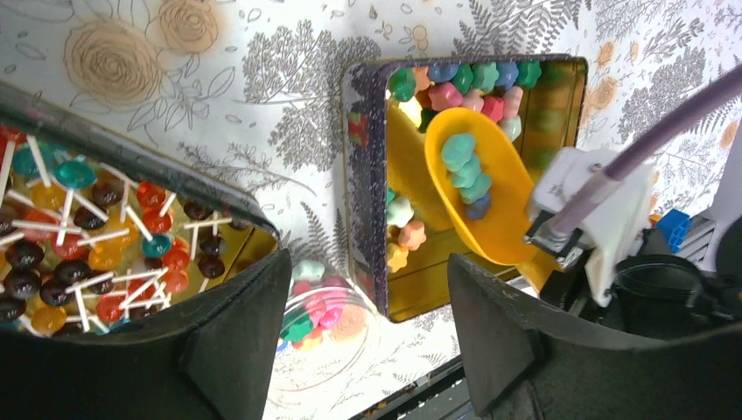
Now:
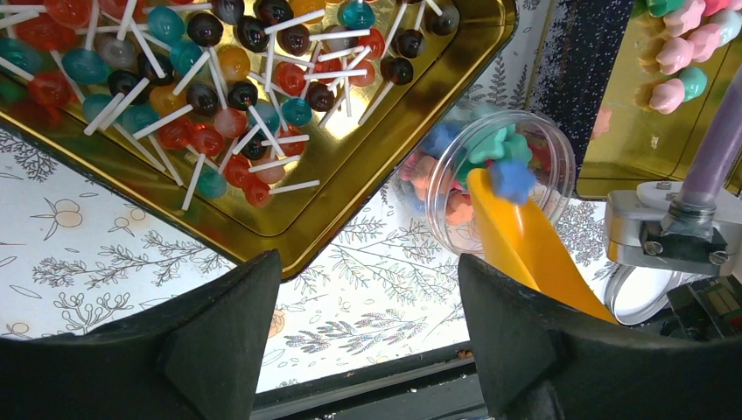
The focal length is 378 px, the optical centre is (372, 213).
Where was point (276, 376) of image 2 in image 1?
out of view
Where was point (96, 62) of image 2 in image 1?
out of view
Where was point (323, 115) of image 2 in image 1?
hidden
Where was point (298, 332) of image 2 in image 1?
out of view
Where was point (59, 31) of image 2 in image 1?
out of view
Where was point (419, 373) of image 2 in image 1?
out of view
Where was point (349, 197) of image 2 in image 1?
hidden
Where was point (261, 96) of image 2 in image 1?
[86, 330]
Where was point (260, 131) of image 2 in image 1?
hidden
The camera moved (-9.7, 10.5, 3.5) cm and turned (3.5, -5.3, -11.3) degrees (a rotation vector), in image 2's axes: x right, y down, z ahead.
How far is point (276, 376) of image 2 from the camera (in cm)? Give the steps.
Same point in image 1: out of view, so can't triangulate
Depth ≈ 26.8 cm
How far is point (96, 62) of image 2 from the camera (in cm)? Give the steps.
Same point in image 1: out of view, so can't triangulate
Depth ≈ 15.5 cm
